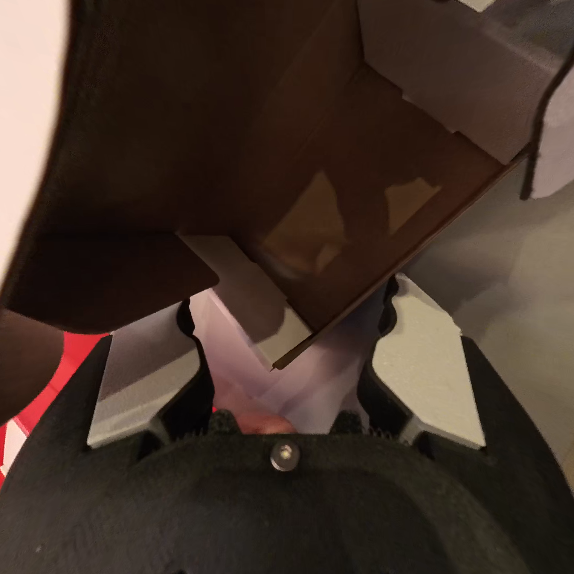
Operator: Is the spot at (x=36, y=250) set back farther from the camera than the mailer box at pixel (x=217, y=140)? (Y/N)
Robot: N
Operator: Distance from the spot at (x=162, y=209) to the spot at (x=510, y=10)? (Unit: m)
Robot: Roughly 0.195 m in a straight line.
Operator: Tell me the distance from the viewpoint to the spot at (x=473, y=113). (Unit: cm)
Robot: Roughly 11.2 cm from the viewpoint.
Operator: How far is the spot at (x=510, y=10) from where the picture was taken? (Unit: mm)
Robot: Roughly 119 mm.
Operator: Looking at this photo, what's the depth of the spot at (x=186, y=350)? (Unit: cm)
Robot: Estimated at 7.6 cm.
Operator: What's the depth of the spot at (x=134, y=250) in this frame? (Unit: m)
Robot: Its depth is about 0.097 m.
